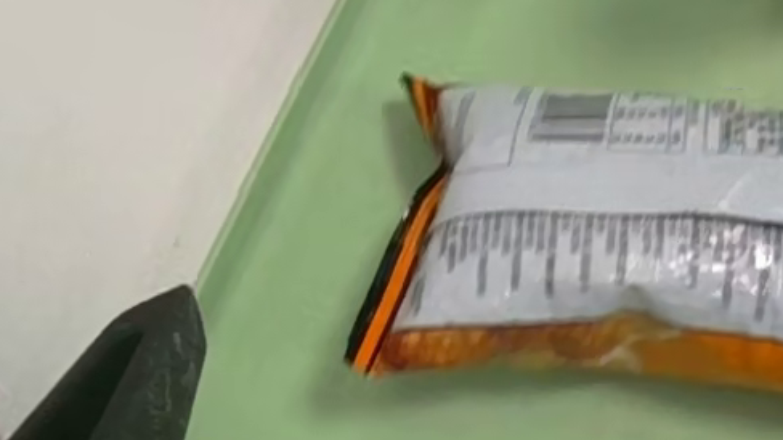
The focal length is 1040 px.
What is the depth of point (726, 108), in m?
0.28
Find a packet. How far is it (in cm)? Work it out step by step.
Location: (644, 233)
Edge pixels: (770, 388), (773, 110)
Apparent size = √((773 − 770)² + (388 − 110)²) = 278 px
Actual size ≈ 7.2 cm
Depth = focal length × actual size / apparent size = 1040 × 7.2 / 278 = 26.9 cm
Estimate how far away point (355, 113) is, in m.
0.34
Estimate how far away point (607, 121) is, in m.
0.28
